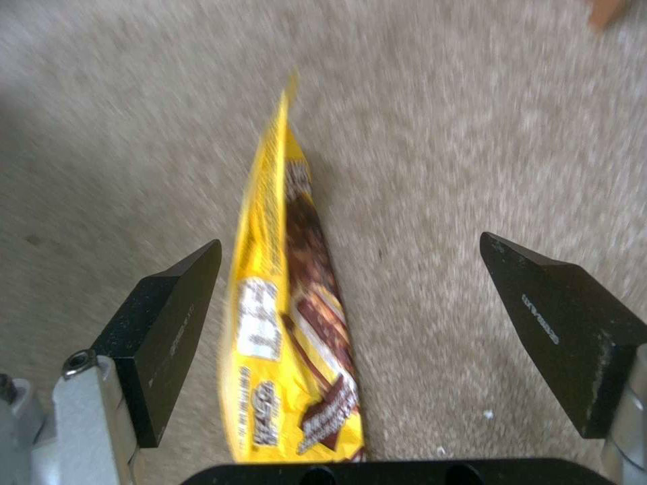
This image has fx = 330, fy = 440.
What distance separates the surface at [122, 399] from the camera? ~7.7 cm
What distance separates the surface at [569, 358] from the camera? ~8.6 cm
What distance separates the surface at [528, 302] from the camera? ~10.3 cm
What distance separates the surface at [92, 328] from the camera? ~22.2 cm
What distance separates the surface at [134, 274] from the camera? ~22.8 cm
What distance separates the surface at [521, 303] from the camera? ~10.6 cm
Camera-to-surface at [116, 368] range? ~7.6 cm
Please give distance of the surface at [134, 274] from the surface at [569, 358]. ~24.3 cm
